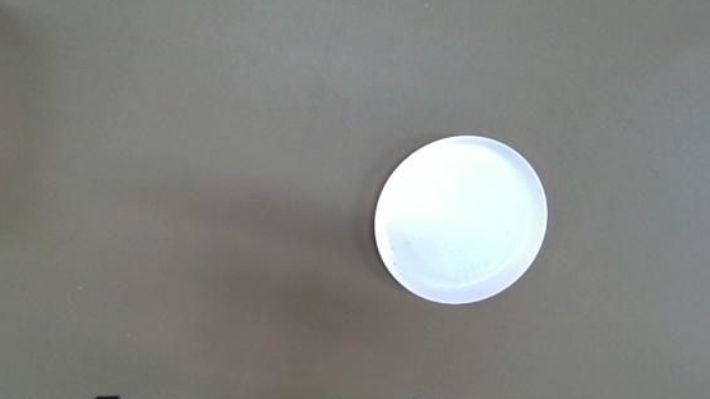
The breadth of the white plate is about 18.5 centimetres.
The camera sees the white plate at a depth of 54.5 centimetres.
